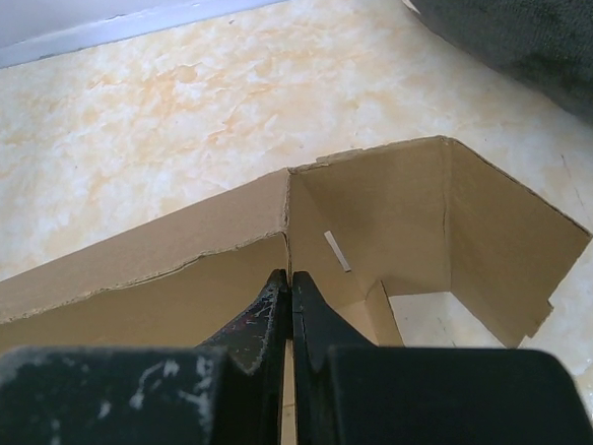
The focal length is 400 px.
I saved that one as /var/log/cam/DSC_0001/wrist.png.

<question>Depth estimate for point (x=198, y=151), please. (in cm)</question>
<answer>About 42.2 cm.</answer>
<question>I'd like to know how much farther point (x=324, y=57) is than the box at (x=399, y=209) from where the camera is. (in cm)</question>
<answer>About 19.2 cm.</answer>
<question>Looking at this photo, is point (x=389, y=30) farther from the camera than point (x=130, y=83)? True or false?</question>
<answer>False.</answer>
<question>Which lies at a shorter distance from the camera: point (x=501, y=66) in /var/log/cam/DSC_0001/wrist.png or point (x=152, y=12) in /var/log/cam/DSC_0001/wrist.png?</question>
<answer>Point (x=501, y=66) in /var/log/cam/DSC_0001/wrist.png.</answer>
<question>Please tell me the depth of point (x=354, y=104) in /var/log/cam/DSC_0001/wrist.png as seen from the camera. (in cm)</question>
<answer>About 38.4 cm.</answer>
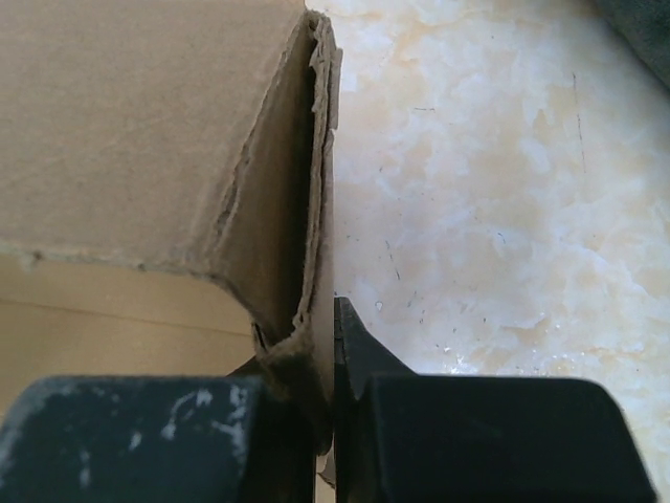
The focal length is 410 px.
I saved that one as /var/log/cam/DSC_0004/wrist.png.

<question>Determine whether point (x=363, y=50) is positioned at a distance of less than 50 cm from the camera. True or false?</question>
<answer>True.</answer>
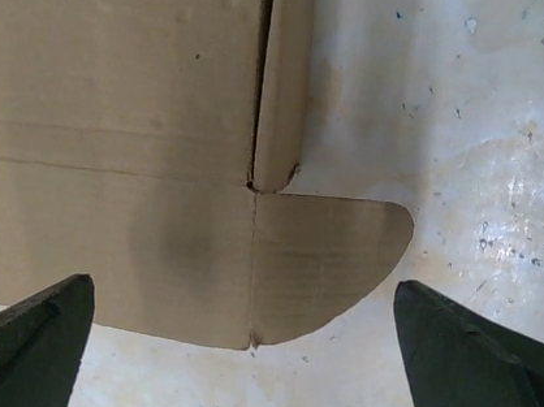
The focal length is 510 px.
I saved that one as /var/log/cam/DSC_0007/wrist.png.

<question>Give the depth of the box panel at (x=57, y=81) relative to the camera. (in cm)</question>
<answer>About 16.0 cm.</answer>
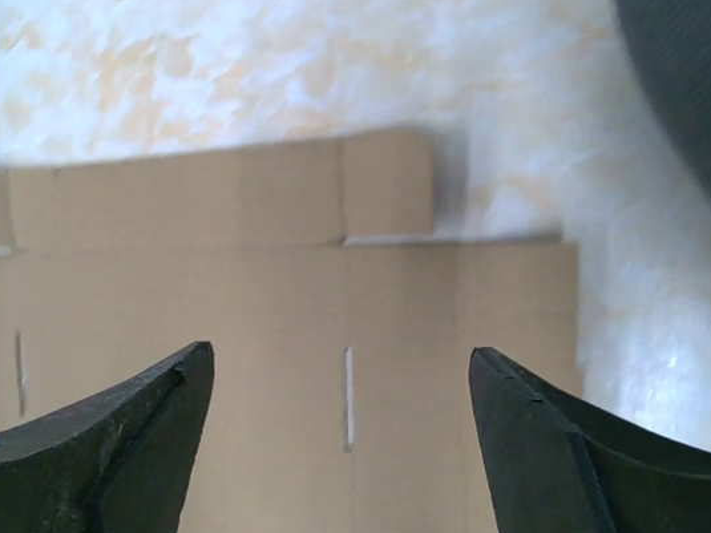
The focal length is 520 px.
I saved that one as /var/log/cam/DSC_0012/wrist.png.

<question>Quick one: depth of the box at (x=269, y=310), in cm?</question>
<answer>About 31.4 cm.</answer>
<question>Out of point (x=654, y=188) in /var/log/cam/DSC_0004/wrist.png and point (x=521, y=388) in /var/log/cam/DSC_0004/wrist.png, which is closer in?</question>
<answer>Point (x=521, y=388) in /var/log/cam/DSC_0004/wrist.png.</answer>
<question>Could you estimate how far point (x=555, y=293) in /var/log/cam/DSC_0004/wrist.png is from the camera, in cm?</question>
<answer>About 23.4 cm.</answer>
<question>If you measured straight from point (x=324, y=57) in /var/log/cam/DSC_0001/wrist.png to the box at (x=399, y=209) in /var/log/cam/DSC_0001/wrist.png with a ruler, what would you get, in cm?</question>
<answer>About 25.4 cm.</answer>
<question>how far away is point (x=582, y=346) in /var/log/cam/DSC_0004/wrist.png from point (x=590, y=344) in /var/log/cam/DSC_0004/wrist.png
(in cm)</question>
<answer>About 0.5 cm.</answer>
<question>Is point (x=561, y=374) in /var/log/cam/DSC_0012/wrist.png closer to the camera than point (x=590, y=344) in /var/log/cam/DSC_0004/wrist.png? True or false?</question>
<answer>False.</answer>
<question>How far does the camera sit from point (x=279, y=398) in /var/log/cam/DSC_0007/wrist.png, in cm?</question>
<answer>About 24.0 cm.</answer>
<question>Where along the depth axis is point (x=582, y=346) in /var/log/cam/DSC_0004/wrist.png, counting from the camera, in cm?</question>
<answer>About 22.7 cm.</answer>
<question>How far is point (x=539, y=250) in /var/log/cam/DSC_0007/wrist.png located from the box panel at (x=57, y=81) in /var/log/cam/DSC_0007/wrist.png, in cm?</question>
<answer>About 18.7 cm.</answer>
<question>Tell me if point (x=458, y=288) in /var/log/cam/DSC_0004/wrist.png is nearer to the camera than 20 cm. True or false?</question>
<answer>False.</answer>
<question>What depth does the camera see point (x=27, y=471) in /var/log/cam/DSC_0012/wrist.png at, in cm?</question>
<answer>About 6.0 cm.</answer>
